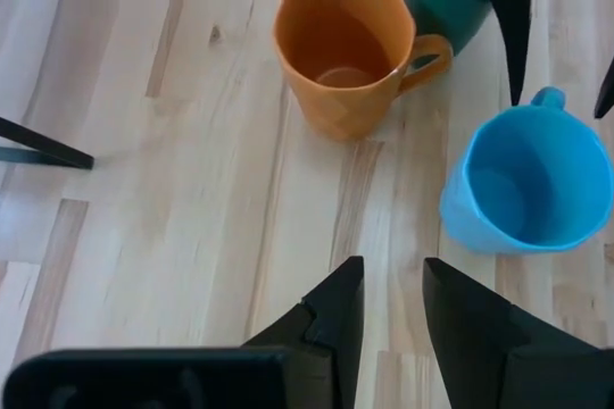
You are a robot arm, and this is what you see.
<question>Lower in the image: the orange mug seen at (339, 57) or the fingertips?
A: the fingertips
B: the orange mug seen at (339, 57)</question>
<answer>A: the fingertips</answer>
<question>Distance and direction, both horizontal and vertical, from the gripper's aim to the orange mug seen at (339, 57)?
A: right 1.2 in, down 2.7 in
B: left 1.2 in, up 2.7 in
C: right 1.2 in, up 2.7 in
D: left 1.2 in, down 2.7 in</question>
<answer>B: left 1.2 in, up 2.7 in</answer>
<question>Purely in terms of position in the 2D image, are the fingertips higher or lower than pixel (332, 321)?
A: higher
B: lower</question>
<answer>A: higher</answer>
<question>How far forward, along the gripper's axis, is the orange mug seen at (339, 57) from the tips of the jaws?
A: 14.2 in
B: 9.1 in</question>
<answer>B: 9.1 in</answer>
